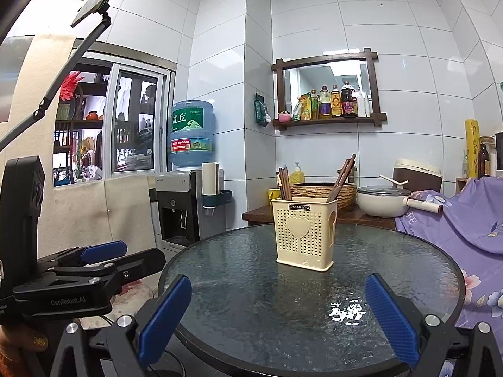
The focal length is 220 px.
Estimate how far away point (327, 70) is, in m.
1.269
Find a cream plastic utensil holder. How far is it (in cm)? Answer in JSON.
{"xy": [305, 222], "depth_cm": 46.6}
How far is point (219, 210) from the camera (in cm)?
125.2
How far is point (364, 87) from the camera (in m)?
1.195
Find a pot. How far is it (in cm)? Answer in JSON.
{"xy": [379, 202], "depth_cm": 89.6}
